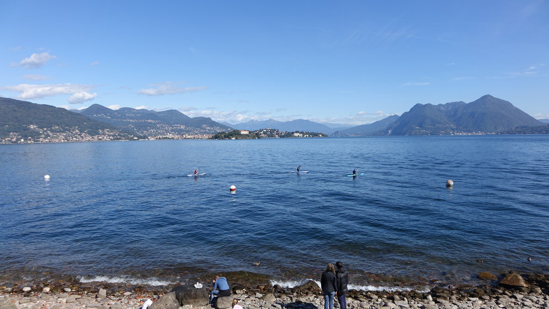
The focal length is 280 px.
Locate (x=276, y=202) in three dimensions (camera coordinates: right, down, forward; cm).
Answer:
(27, 619, 3616)

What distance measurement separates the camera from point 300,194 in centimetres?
4053

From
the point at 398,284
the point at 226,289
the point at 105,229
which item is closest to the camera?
the point at 226,289

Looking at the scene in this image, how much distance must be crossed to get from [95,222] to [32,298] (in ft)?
48.6

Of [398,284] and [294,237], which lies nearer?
[398,284]

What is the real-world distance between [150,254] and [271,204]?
16.6 m

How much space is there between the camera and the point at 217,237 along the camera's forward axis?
2423cm

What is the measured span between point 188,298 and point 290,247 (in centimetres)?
978

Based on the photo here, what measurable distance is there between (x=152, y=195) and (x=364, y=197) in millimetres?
30368

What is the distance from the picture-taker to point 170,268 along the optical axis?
1892 cm

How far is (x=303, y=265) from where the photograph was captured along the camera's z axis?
1898cm

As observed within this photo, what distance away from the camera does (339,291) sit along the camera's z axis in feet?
39.9

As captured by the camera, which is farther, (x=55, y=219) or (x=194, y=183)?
(x=194, y=183)

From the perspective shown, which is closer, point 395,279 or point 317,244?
point 395,279

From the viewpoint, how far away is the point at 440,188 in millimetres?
41719

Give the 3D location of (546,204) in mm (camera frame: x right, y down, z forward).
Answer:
(31100, 5712, 31812)

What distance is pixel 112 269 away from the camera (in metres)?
18.8

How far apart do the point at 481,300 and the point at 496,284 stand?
121 inches

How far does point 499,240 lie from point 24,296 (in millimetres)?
32860

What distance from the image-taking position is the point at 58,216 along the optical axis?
30984 mm

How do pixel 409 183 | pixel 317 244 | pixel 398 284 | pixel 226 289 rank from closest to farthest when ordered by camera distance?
pixel 226 289, pixel 398 284, pixel 317 244, pixel 409 183

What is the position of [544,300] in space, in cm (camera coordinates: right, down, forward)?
(1404, 756, 1443)

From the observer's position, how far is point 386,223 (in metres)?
27.0
